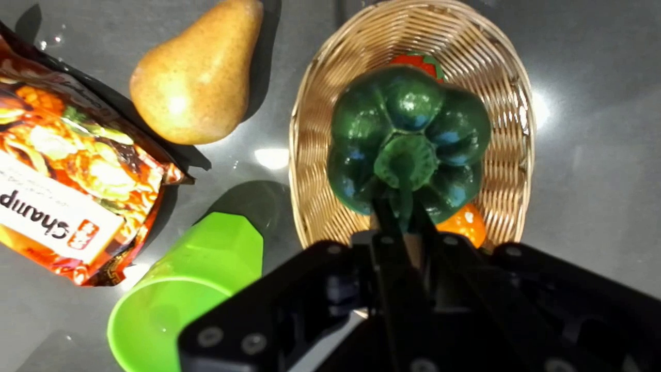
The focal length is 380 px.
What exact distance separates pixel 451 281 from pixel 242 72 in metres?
0.183

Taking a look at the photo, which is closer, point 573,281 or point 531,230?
point 573,281

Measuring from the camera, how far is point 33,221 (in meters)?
0.274

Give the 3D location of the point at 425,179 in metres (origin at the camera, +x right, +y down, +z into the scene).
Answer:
(0.047, -0.003, 0.186)

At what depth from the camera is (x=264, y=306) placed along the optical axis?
0.307 ft

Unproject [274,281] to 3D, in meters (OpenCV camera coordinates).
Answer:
(-0.015, 0.026, 0.103)

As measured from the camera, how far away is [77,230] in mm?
280

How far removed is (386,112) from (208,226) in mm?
172

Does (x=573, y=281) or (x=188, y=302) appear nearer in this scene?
(x=573, y=281)

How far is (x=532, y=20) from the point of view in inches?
10.79

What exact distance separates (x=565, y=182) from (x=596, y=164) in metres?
0.027

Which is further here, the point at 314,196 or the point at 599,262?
the point at 599,262

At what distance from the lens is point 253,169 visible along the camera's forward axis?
0.302 meters

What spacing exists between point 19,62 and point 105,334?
24.0 centimetres

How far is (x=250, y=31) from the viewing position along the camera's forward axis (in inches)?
9.11

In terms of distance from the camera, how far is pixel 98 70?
27.2 centimetres

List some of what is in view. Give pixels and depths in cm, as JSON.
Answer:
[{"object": "basket", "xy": [508, 113], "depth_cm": 25.3}]

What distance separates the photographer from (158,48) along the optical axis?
0.730 feet
